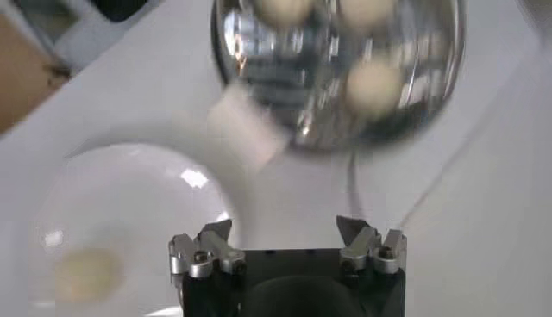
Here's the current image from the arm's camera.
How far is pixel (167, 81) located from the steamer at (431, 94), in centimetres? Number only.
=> 38.7
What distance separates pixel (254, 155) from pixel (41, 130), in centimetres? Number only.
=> 34.4
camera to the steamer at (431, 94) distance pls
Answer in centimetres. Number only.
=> 34.1
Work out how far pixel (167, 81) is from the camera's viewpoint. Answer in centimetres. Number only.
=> 46.1
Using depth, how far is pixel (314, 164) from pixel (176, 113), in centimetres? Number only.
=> 25.7
